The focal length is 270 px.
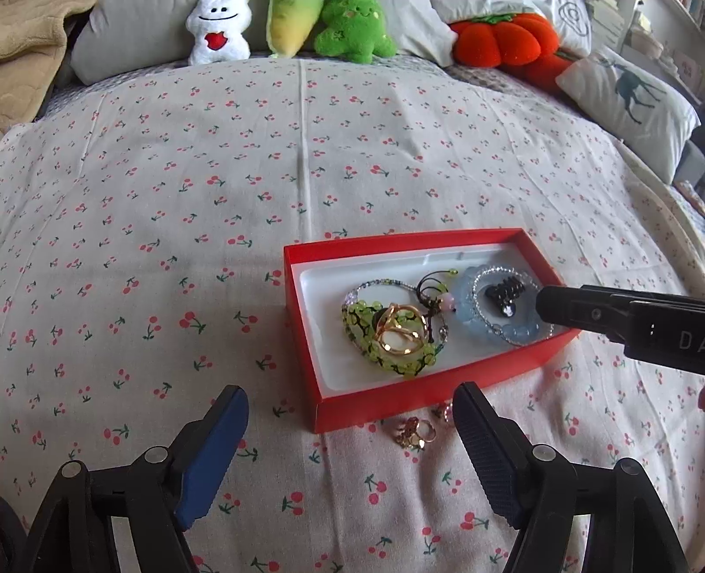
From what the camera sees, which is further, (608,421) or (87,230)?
(87,230)

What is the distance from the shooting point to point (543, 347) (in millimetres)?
171

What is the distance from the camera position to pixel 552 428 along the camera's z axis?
0.19 m

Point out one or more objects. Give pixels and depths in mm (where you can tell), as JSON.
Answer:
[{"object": "dark cord bracelet", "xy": [434, 291]}, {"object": "red box", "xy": [304, 282]}, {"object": "green bead bracelet", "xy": [410, 370]}, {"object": "gold hair clip", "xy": [398, 335], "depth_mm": 172}]

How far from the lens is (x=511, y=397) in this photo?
201 mm

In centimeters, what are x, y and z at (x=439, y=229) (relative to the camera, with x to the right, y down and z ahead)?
(7.9, -6.1, 28.5)

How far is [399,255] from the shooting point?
0.20m

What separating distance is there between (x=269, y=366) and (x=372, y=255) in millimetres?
94

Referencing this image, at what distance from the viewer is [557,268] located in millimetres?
277

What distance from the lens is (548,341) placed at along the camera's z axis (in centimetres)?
16.4

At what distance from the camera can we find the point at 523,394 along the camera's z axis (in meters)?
0.20

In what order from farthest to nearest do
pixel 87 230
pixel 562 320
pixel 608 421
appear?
pixel 87 230, pixel 608 421, pixel 562 320

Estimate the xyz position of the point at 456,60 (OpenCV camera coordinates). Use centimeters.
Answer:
(27.3, -62.5, 65.9)

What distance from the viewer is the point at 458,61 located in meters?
0.66

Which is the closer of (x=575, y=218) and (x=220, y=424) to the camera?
(x=220, y=424)

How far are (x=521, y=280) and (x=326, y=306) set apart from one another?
135 mm

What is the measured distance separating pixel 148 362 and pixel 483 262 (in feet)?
0.78

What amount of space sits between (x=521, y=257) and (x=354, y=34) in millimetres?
535
